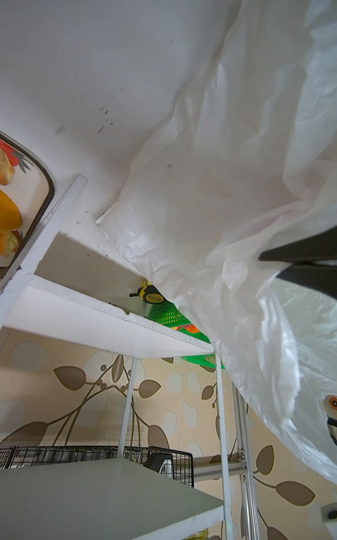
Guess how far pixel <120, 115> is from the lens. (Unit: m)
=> That's 0.191 m.
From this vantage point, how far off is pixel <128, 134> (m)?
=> Estimated at 0.204 m.
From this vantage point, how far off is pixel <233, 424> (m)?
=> The depth is 0.790 m.
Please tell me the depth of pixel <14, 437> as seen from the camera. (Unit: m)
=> The depth is 0.388 m.
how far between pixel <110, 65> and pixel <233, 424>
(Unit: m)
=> About 1.101 m apart.
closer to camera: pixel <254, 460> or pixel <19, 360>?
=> Pixel <19, 360>.
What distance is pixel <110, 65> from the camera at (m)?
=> Roughly 0.163 m from the viewpoint.
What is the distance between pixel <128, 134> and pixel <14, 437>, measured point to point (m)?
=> Just about 0.586 m.
